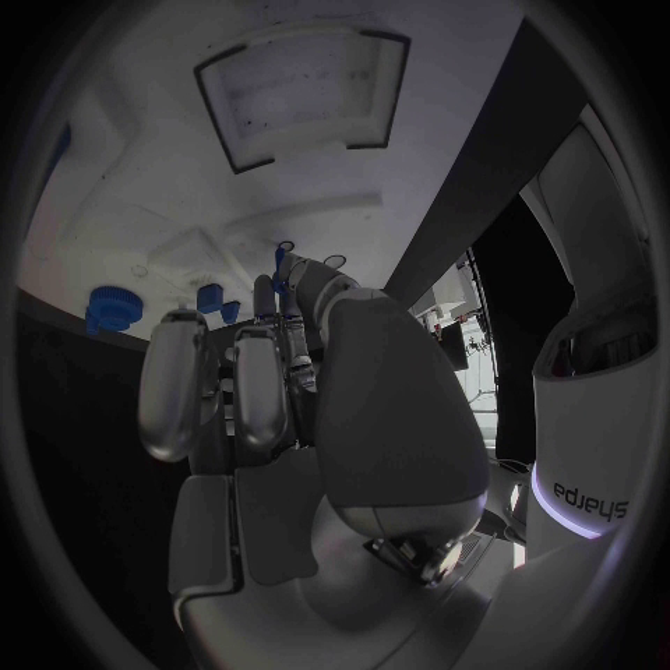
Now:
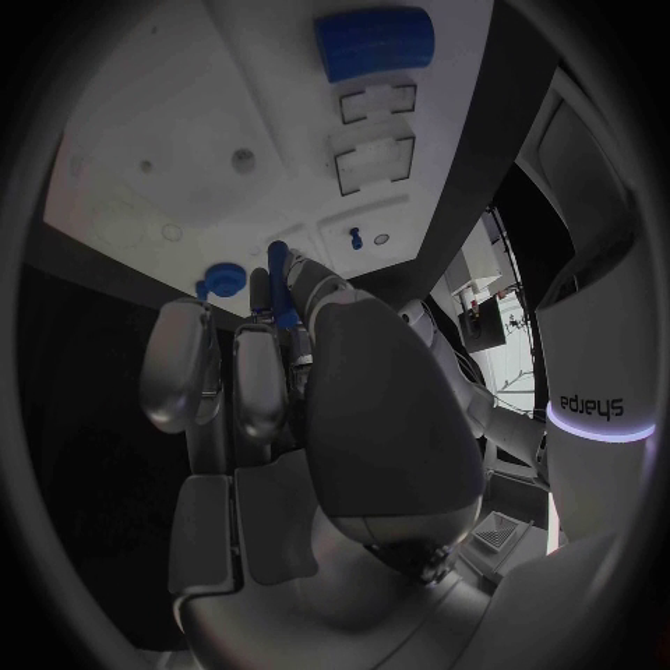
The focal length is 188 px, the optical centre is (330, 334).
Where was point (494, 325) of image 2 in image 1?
[457, 350]
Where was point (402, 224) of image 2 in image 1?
[368, 242]
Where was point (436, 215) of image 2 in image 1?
[419, 235]
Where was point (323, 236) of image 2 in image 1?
[236, 253]
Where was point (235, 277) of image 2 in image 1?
[125, 306]
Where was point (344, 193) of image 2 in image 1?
[242, 169]
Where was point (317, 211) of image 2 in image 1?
[217, 211]
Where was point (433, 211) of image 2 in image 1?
[416, 228]
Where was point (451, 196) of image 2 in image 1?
[446, 209]
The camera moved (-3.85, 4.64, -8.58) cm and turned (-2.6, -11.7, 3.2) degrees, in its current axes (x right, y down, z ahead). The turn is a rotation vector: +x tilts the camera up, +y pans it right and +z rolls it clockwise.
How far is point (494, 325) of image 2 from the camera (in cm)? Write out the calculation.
In image 1: (457, 350)
Lens distortion: too large to triangulate
Estimated depth ≈ 125.2 cm
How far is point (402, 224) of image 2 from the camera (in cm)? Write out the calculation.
In image 1: (368, 242)
Lens distortion: too large to triangulate
Estimated depth ≈ 22.9 cm
